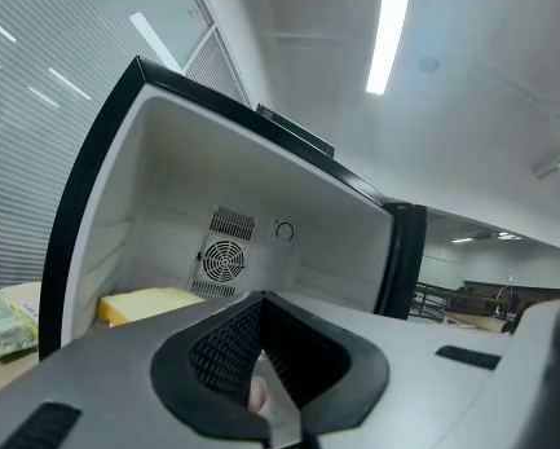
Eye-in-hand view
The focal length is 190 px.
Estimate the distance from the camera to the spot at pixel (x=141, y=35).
It's about 20.9 in away.
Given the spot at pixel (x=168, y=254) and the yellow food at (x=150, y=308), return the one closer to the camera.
the yellow food at (x=150, y=308)
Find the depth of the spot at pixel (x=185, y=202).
Somewhere near 12.8 in.
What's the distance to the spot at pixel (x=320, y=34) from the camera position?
Its depth is about 60.9 in.
